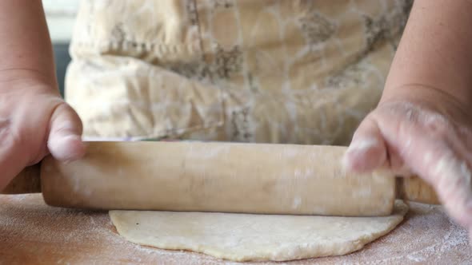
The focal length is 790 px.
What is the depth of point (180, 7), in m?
0.722
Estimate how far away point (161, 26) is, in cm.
73.6
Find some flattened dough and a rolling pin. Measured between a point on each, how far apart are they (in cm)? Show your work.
Flattened dough: at (254, 234), depth ≈ 54.1 cm
Rolling pin: at (217, 179), depth ≈ 56.6 cm
Offset in the image plane ≈ 4.4 cm
Depth offset = 56.6 - 54.1 = 2.5 cm
Total distance = √(offset in the image plane² + depth offset²) = √(4.4² + 2.5²) = 5.1 cm
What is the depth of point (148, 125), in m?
0.736
